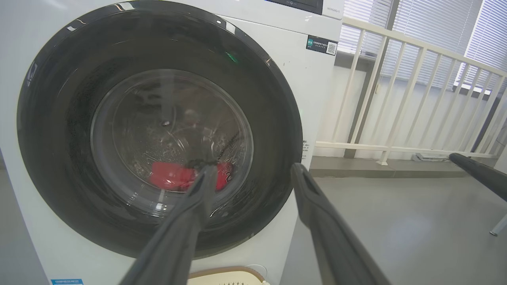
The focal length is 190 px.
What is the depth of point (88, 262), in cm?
41.9
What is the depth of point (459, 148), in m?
1.874
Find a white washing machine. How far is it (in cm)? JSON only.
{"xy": [157, 88], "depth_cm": 35.4}
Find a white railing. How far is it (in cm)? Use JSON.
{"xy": [412, 147], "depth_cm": 180.2}
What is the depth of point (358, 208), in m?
1.147
